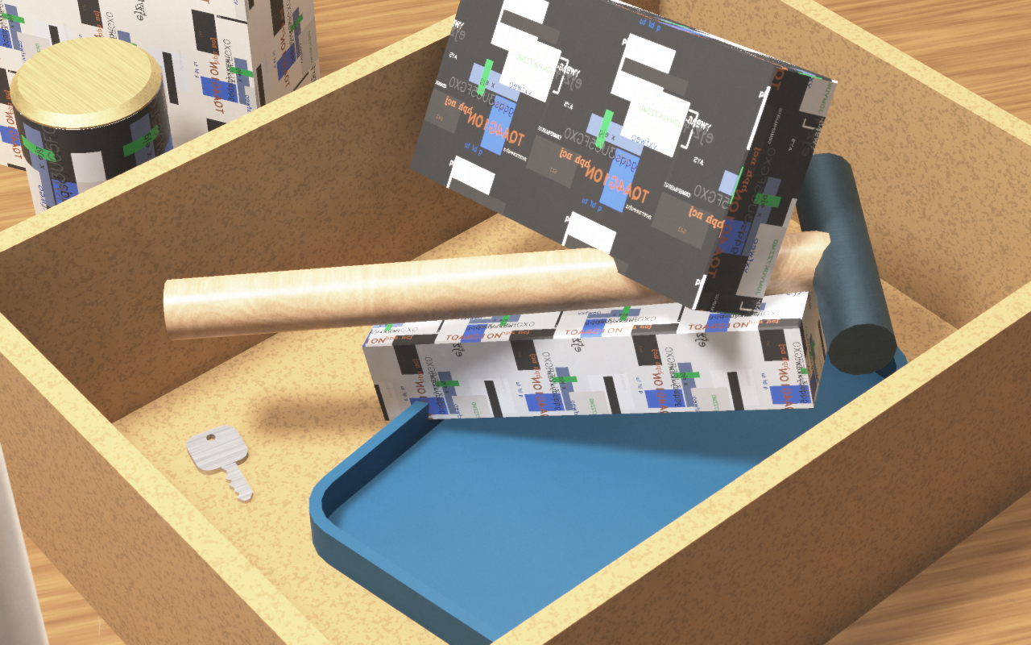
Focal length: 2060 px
Input: Tell me the distance from the viewpoint to the spot at pixel <519, 229>. No need to be exact.
Output: roughly 1006 millimetres
Input: Which is closest to the camera between the box at <627, 140> and the spot at pixel <619, 637>?
Output: the spot at pixel <619, 637>
Input: Is it the spot at pixel <781, 304> or the spot at pixel <593, 608> that's farther from the camera?
Output: the spot at pixel <781, 304>
Input: depth from camera for the hammer at <555, 285>
No need to be exact.
Output: roughly 831 millimetres
Input: Give me the range from the camera to the spot at pixel <387, 249>. No need to be exact.
Output: roughly 973 millimetres
Input: what depth is the key at <221, 457> at
No need to be exact.
Output: roughly 890 millimetres
